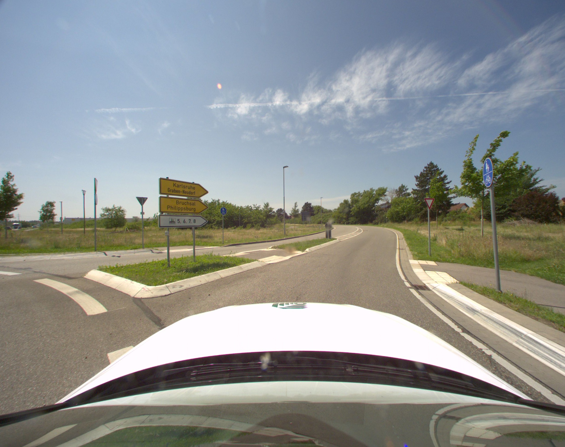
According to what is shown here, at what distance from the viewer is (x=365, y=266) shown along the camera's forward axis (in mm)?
7712

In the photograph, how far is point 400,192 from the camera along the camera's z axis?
63.5 meters

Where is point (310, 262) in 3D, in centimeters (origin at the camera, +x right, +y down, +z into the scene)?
(99, 160, 856)

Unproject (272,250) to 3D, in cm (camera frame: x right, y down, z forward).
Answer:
(-77, 158, 1192)

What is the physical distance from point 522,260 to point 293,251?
943 cm

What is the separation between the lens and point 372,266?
764cm

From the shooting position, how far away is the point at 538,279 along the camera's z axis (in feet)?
19.3

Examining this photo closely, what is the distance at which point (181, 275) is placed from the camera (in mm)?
5457

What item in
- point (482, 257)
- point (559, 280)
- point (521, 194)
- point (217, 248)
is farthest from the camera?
point (521, 194)

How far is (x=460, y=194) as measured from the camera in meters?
14.8

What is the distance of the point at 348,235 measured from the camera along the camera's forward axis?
80.9ft

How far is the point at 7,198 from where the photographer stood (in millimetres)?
15587

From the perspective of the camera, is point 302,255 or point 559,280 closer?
point 559,280

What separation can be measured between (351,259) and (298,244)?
16.7ft

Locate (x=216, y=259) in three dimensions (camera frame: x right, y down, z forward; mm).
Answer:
(-2485, 1326, 7555)

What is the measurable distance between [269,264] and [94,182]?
10.7m

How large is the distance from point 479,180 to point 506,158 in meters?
1.74

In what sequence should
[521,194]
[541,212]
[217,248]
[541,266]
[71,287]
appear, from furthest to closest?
[521,194] > [541,212] > [217,248] > [541,266] > [71,287]

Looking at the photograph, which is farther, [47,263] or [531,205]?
[531,205]

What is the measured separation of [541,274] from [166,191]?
11.5 meters

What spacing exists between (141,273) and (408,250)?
463 inches

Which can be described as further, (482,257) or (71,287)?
(482,257)

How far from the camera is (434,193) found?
26835 millimetres
